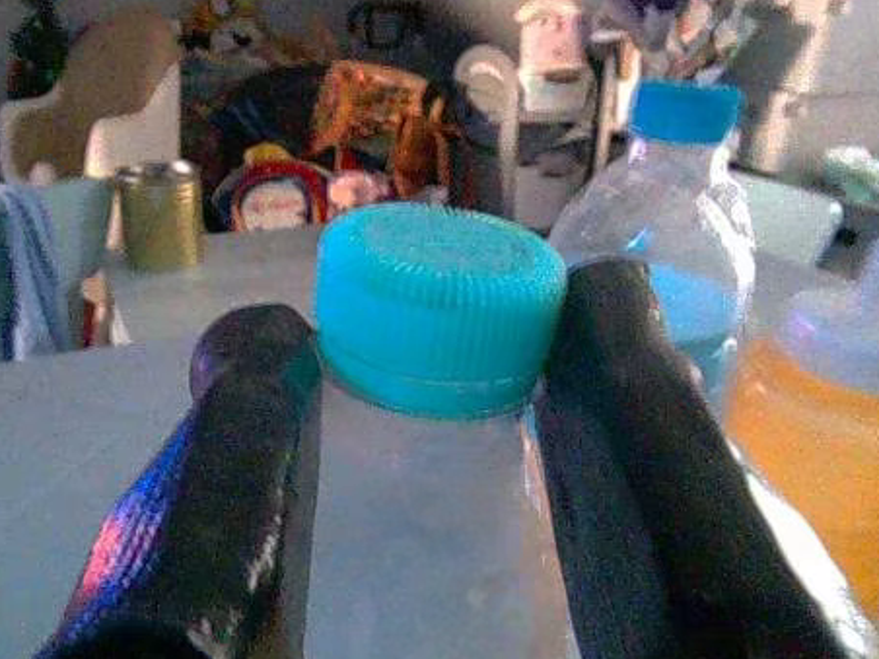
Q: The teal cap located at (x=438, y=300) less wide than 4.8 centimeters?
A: Yes.
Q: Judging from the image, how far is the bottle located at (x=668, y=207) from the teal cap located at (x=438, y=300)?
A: Straight line: 16.4 centimeters.
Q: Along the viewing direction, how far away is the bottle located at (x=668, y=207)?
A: Roughly 22.9 centimeters.
